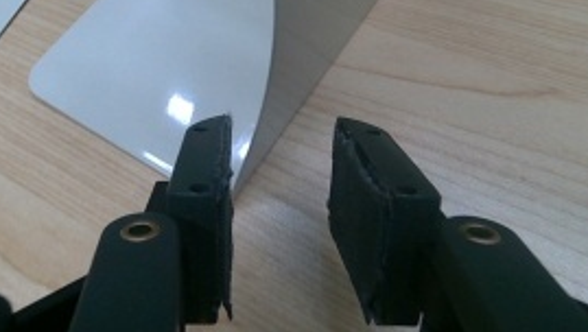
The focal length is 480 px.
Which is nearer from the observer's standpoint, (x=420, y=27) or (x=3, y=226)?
(x=3, y=226)

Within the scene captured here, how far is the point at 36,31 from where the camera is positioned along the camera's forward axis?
0.159 m

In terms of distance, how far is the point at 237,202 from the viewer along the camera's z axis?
128 millimetres

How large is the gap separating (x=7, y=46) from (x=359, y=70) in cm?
12.3

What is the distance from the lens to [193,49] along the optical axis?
0.496 feet

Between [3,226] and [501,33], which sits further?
[501,33]

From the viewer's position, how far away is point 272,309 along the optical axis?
116 mm

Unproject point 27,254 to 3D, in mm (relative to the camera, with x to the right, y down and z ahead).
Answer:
(-73, 24, 124)

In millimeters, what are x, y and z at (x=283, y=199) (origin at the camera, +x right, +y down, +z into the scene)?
(-3, 9, 128)

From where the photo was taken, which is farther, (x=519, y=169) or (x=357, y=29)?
(x=357, y=29)

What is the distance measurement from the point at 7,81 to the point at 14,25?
2.6 centimetres

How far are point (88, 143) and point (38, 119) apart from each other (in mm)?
21

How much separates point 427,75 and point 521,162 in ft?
0.115

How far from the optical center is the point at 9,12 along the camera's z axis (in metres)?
0.164

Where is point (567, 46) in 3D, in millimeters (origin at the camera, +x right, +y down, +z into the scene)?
(79, -35, 146)

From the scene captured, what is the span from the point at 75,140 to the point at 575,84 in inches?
5.75

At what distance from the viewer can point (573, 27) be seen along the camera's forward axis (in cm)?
14.9

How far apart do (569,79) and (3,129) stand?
170 mm

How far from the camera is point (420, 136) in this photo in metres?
0.135

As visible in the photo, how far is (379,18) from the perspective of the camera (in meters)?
0.154

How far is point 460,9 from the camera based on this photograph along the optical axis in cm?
15.4
